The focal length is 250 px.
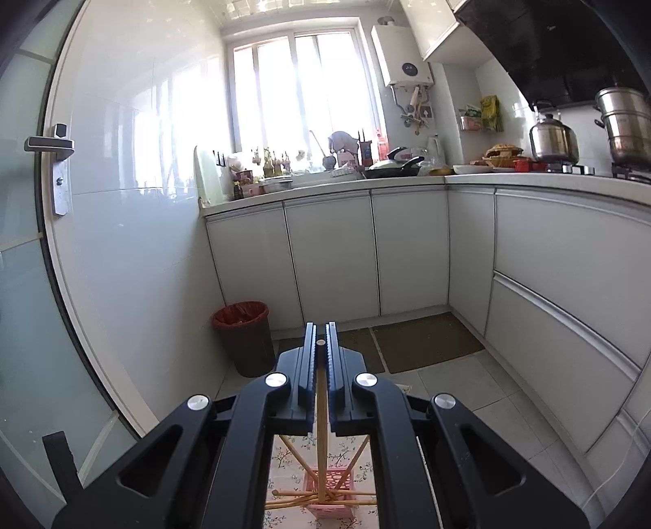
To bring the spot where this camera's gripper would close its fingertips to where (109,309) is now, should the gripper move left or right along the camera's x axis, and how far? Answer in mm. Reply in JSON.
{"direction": "left", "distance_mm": 540}

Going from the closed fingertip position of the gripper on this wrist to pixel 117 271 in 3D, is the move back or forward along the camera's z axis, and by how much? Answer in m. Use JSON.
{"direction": "forward", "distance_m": 0.384}

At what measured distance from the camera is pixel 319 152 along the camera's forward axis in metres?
1.616

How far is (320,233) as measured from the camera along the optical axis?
113.8cm

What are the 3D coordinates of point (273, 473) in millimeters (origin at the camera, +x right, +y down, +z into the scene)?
(-96, 410, 375)

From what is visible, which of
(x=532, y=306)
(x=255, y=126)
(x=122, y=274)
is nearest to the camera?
(x=122, y=274)

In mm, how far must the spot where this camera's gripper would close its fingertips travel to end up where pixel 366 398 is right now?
60

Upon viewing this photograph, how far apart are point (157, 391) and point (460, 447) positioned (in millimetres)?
825

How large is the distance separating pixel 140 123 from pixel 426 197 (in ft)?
4.068

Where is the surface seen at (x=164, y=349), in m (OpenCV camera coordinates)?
(-0.515, 0.263, 0.680)

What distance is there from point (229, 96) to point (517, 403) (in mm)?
2436

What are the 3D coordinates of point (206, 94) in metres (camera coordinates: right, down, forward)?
(-0.683, -1.037, 1.102)

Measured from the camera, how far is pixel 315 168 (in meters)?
1.631

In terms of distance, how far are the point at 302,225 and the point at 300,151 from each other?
76.3 cm

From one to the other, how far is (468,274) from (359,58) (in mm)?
1737

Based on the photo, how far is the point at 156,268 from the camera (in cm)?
70.3

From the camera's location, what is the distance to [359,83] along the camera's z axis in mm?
1483

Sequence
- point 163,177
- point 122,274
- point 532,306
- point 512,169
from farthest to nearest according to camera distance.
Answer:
1. point 512,169
2. point 163,177
3. point 532,306
4. point 122,274

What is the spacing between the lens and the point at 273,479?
35.8cm

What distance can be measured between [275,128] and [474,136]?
1.355 meters

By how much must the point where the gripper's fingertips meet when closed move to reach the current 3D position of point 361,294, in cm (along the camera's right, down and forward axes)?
(20.0, 8.6, 111.0)

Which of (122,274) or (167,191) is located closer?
(122,274)

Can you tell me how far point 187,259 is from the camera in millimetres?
921

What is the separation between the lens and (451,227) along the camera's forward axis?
1117 millimetres

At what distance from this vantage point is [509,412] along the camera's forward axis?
0.588 m

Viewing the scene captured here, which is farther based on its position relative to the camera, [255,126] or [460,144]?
[255,126]

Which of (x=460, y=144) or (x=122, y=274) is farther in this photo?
(x=460, y=144)
